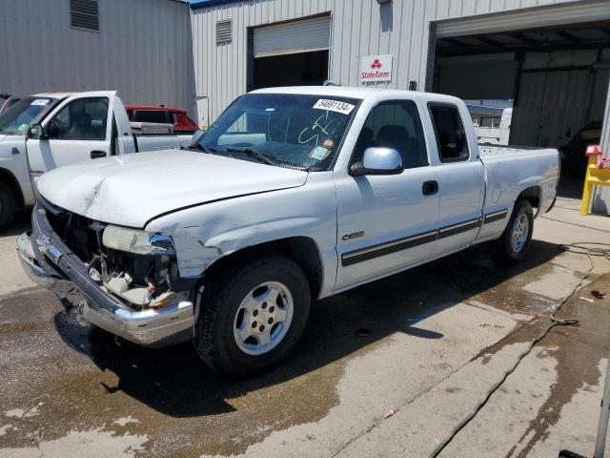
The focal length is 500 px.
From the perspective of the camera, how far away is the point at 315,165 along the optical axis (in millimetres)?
3564

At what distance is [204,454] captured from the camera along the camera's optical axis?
8.63 ft

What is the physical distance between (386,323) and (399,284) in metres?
1.07

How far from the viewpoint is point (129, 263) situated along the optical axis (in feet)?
9.65

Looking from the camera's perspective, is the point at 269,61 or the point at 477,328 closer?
the point at 477,328

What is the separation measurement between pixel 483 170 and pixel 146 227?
354 centimetres

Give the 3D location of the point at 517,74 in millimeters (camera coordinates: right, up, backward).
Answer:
(8560, 6213, -20375)

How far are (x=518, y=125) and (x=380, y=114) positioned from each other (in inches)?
750

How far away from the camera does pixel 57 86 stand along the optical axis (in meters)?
13.2

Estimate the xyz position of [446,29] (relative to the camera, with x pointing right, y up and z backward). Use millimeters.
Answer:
(2966, 4185, -10578)

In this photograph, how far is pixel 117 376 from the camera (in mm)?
3361

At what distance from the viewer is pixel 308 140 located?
148 inches

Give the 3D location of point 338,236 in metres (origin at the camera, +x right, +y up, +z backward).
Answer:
(0.24, -0.05, -3.57)

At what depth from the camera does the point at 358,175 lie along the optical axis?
3658 millimetres

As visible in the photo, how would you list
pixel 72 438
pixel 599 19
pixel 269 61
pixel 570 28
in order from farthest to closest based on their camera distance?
pixel 269 61 > pixel 570 28 > pixel 599 19 > pixel 72 438

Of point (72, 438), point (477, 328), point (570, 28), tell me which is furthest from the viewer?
point (570, 28)

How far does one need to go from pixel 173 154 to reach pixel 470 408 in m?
2.88

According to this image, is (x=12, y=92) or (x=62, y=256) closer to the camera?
(x=62, y=256)

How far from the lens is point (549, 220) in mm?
9172

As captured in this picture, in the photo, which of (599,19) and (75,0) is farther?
(75,0)

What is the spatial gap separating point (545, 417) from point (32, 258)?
3.50 metres

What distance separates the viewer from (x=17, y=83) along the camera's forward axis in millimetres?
12609

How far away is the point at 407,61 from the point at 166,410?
9.68 meters
